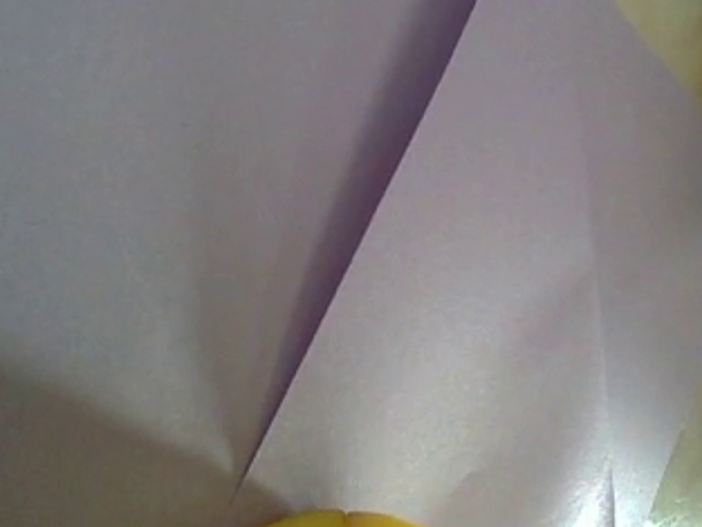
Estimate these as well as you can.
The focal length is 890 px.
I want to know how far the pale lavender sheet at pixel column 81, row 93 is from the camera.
Approximately 6.5 centimetres.

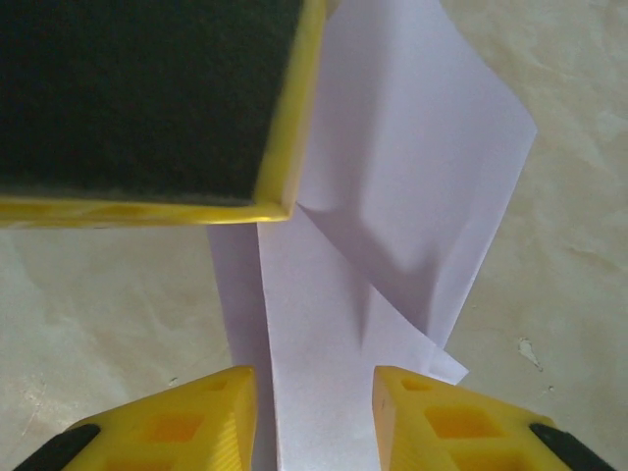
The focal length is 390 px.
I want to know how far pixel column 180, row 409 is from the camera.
Approximately 7.0 centimetres.

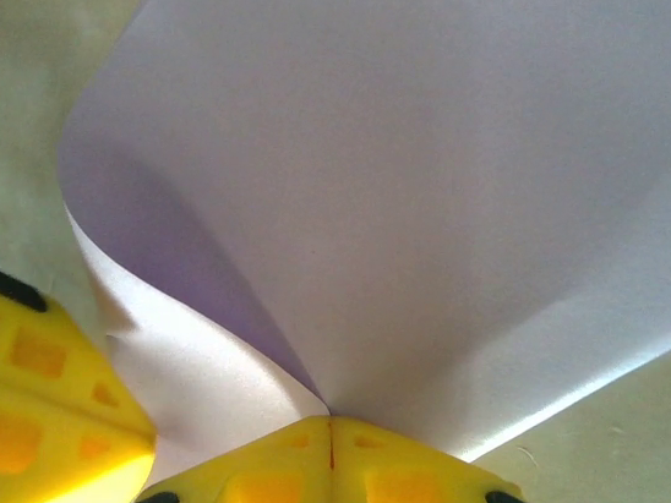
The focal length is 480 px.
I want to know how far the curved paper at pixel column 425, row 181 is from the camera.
Approximately 7.5 centimetres.

